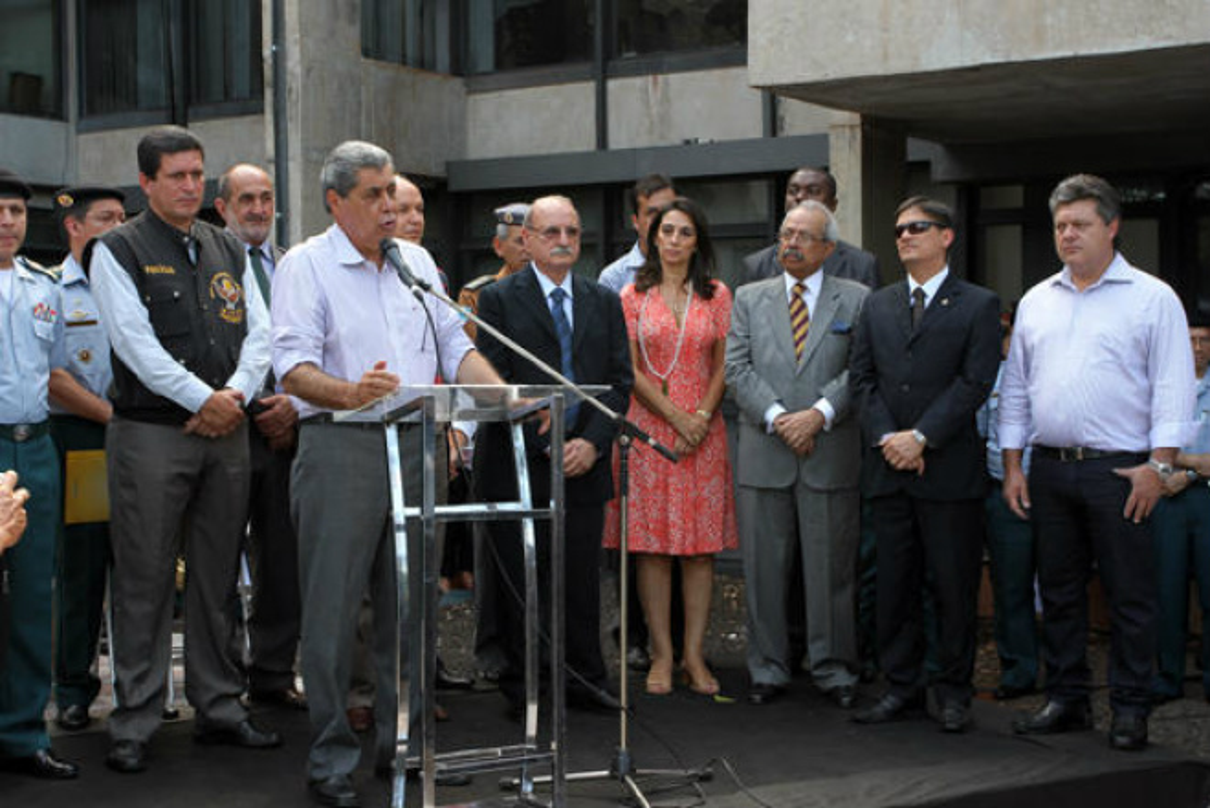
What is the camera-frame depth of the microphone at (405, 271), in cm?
459.2
